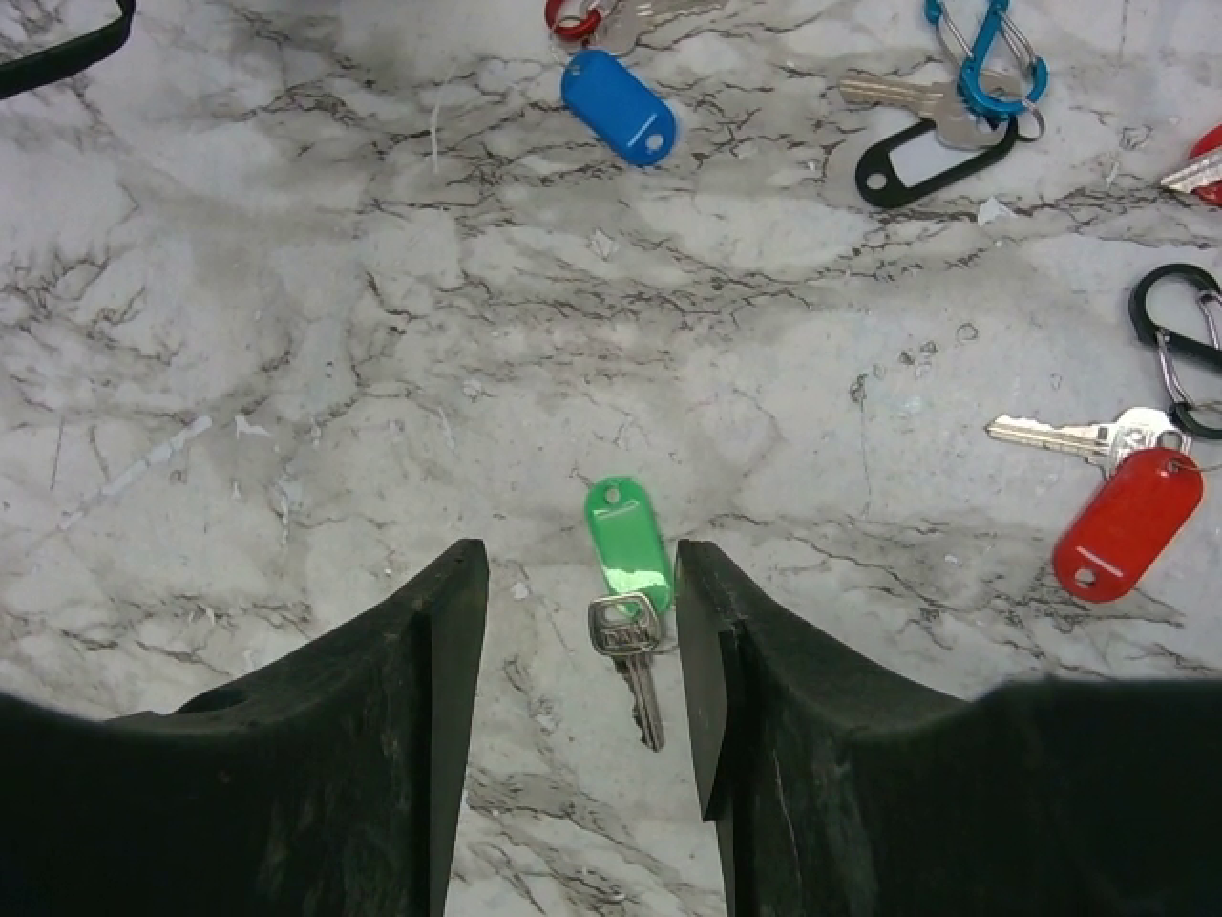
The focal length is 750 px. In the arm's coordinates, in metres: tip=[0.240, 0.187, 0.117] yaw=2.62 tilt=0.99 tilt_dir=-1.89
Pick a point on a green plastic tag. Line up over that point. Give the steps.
Green plastic tag: pixel (631, 549)
Going straight down, the gripper lands at: (680, 539)
Offset right in the image ≈ -0.016 m
Offset up in the image ≈ -0.004 m
Image right, in the arm's axes = (cos(yaw), sin(yaw)) = (cos(2.62), sin(2.62)) = (-0.867, 0.498)
Image up, in the arm's axes = (-sin(yaw), cos(yaw)) = (-0.498, -0.867)
Move = offset right * image right + offset up * image up = -0.016 * (-0.867, 0.498) + (-0.004) * (-0.498, -0.867) = (0.016, -0.004) m
Target = tip + move = (0.240, 0.187) + (0.016, -0.004) = (0.256, 0.183) m
Length of the move = sqrt(0.016^2 + (-0.004)^2) = 0.016 m
Already lined up (within 0.02 m)? 0.016 < 0.02, so yes
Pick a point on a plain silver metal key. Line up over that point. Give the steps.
Plain silver metal key: pixel (625, 625)
Going straight down, the gripper lands at: (680, 539)
Offset right in the image ≈ -0.019 m
Offset up in the image ≈ -0.029 m
Image right, in the arm's axes = (cos(yaw), sin(yaw)) = (cos(2.62), sin(2.62)) = (-0.867, 0.498)
Image up, in the arm's axes = (-sin(yaw), cos(yaw)) = (-0.498, -0.867)
Move = offset right * image right + offset up * image up = -0.019 * (-0.867, 0.498) + (-0.029) * (-0.498, -0.867) = (0.031, 0.016) m
Target = tip + move = (0.240, 0.187) + (0.031, 0.016) = (0.271, 0.203) m
Length of the move = sqrt(0.031^2 + 0.016^2) = 0.035 m
Already lined up (within 0.02 m)? 0.035 >= 0.02, so no
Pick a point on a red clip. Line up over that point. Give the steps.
Red clip: pixel (583, 29)
Going straight down, the gripper lands at: (680, 539)
Offset right in the image ≈ -0.029 m
Offset up in the image ≈ 0.173 m
Image right, in the arm's axes = (cos(yaw), sin(yaw)) = (cos(2.62), sin(2.62)) = (-0.867, 0.498)
Image up, in the arm's axes = (-sin(yaw), cos(yaw)) = (-0.498, -0.867)
Move = offset right * image right + offset up * image up = -0.029 * (-0.867, 0.498) + 0.173 * (-0.498, -0.867) = (-0.061, -0.164) m
Target = tip + move = (0.240, 0.187) + (-0.061, -0.164) = (0.179, 0.023) m
Length of the move = sqrt((-0.061)^2 + (-0.164)^2) = 0.175 m
Already lined up (within 0.02 m)? 0.175 >= 0.02, so no
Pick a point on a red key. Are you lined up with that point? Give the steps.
Red key: pixel (1152, 495)
Going straight down, the gripper lands at: (680, 539)
Offset right in the image ≈ 0.136 m
Offset up in the image ≈ 0.012 m
Image right, in the arm's axes = (cos(yaw), sin(yaw)) = (cos(2.62), sin(2.62)) = (-0.867, 0.498)
Image up, in the arm's axes = (-sin(yaw), cos(yaw)) = (-0.498, -0.867)
Move = offset right * image right + offset up * image up = 0.136 * (-0.867, 0.498) + 0.012 * (-0.498, -0.867) = (-0.124, 0.057) m
Target = tip + move = (0.240, 0.187) + (-0.124, 0.057) = (0.116, 0.244) m
Length of the move = sqrt((-0.124)^2 + 0.057^2) = 0.136 m
Lined up (within 0.02 m)? 0.136 >= 0.02, so no
